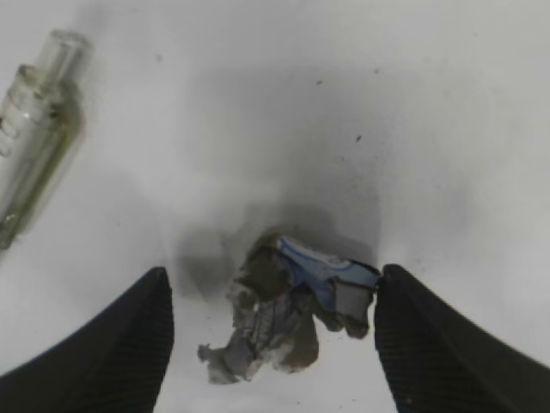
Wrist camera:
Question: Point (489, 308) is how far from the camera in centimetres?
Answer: roughly 13.8 cm

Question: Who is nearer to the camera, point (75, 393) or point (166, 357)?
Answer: point (75, 393)

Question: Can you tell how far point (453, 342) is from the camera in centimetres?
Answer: roughly 7.9 cm

